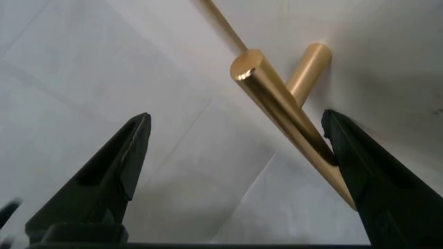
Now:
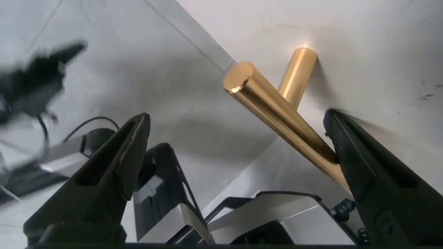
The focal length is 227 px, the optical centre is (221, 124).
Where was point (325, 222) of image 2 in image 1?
out of view
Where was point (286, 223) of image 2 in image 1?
out of view
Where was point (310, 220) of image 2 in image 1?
out of view
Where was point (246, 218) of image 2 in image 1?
out of view
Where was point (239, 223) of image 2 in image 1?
out of view
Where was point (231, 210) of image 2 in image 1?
out of view
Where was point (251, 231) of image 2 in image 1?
out of view
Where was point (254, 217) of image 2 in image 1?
out of view
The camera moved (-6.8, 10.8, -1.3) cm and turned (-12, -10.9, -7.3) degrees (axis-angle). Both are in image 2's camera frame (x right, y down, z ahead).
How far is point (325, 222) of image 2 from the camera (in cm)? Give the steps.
Match in image 1: out of view, so can't triangulate
Depth ≈ 65.6 cm
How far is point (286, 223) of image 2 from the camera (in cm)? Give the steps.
Match in image 1: out of view, so can't triangulate
Depth ≈ 68.5 cm
